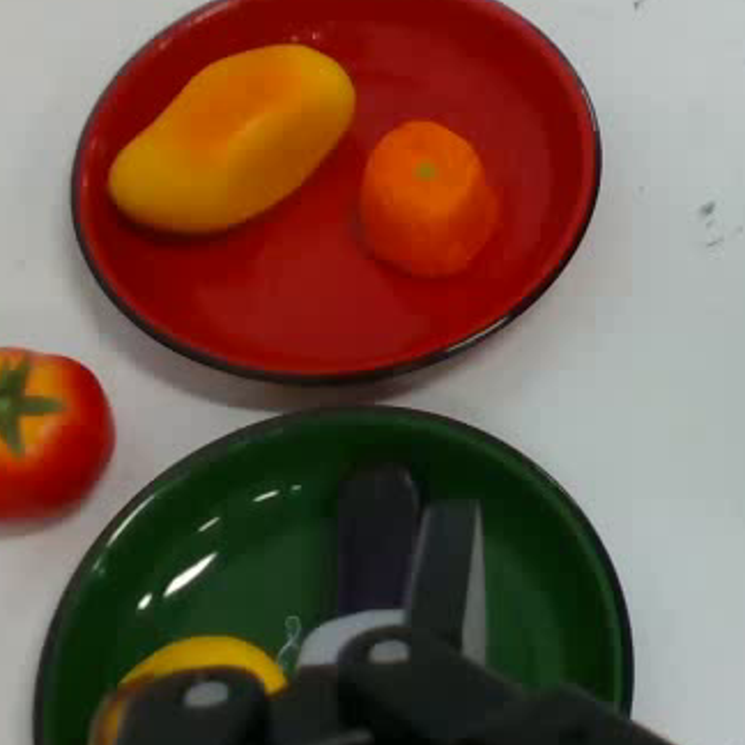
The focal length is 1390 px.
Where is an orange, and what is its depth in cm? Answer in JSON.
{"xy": [428, 198], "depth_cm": 59.9}
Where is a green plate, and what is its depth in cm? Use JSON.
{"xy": [219, 548], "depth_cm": 55.5}
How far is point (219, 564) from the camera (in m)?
0.553
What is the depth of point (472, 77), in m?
0.683
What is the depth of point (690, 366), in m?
0.612
